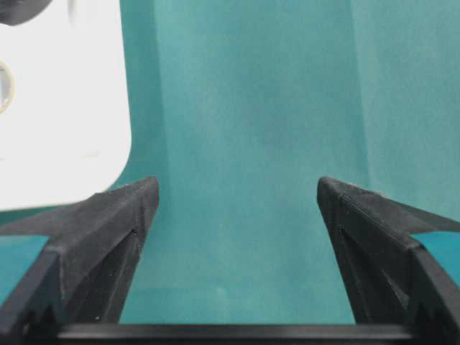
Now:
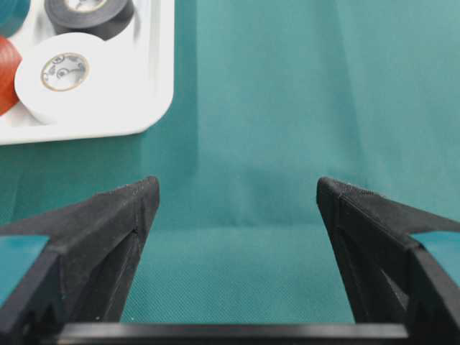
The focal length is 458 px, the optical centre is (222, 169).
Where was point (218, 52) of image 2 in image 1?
[185, 35]
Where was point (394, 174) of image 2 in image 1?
hidden
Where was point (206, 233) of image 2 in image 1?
[187, 296]
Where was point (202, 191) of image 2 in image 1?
[178, 243]
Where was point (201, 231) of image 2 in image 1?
[181, 294]
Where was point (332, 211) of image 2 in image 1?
on the gripper
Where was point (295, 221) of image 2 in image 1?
[288, 278]
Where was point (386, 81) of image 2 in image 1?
[405, 78]
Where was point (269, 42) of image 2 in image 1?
[254, 17]
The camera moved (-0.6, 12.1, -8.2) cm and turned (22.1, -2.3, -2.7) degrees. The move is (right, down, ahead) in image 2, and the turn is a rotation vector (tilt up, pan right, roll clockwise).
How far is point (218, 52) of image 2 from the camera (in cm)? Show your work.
Match in image 1: (185, 35)
Lens distortion: small
With the camera's turn undone = (185, 35) rotated by (-22.1, 2.3, 2.7) degrees = (207, 214)
Shift in y = 214 - 52 = 162 px
Pixels from centre = 214 - 169 = 45 px
Depth = (focal length * move down - pixels from centre * move ahead) / shift = (458 * 12.1 - 45 * (-8.2)) / 162 = (5541.8 - (-369)) / 162 = 5910.8 / 162 = 36.5 cm
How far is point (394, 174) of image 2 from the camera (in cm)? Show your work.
Match in image 1: hidden, so can't triangulate
Estimated depth: about 30.5 cm
